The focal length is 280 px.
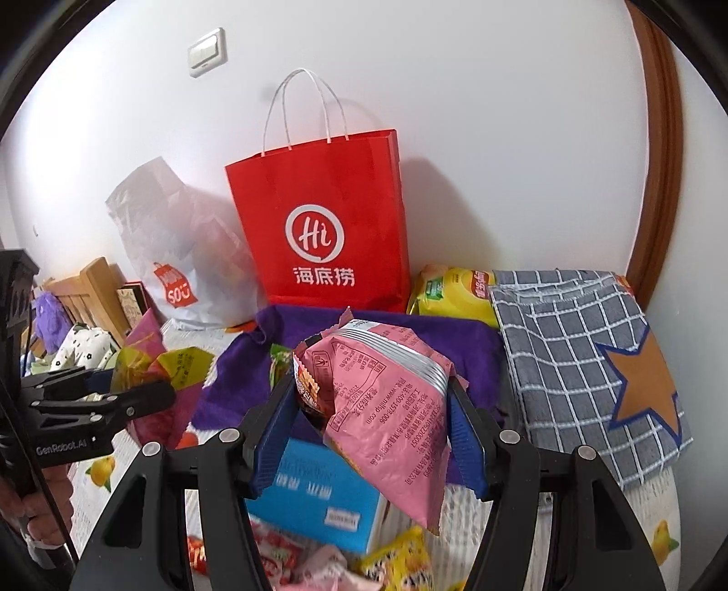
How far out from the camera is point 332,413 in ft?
0.309

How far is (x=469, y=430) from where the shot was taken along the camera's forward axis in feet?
0.260

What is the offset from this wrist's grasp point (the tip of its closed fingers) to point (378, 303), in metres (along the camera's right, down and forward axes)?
(0.013, -0.045, 0.265)

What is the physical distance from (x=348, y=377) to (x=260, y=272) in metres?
0.367

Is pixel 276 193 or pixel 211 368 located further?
pixel 211 368

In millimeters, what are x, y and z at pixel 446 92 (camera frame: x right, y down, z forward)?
(112, -311, 302)

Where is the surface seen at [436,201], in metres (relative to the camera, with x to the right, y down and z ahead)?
(0.107, -0.169, 0.409)

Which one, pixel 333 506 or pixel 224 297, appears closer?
pixel 333 506

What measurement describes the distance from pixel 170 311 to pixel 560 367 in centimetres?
64.0

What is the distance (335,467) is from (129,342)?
18.5cm

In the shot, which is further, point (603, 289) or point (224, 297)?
point (224, 297)

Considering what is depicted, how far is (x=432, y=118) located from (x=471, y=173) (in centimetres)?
10.3

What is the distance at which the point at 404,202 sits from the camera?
419 millimetres

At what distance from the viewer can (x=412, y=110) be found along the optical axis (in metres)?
0.329

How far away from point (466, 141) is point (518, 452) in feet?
1.354

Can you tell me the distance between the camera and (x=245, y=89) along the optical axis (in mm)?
330

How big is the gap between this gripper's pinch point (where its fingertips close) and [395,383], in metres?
0.038

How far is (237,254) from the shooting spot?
43.2 cm

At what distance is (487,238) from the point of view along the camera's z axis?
426 mm

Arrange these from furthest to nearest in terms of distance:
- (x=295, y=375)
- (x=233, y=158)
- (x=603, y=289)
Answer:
(x=233, y=158) → (x=603, y=289) → (x=295, y=375)

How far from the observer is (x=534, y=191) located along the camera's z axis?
360mm

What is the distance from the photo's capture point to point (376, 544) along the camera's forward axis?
7.06 inches

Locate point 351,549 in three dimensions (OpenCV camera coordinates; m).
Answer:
(-0.013, 0.178, 0.151)

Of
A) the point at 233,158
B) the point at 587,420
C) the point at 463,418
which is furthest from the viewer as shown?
the point at 233,158

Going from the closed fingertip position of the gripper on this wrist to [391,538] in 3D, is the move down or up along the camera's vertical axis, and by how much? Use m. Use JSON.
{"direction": "down", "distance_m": 0.171}

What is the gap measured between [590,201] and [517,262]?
0.182m

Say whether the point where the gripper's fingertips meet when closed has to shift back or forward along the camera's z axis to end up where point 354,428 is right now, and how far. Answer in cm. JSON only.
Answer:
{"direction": "back", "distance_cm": 4.2}
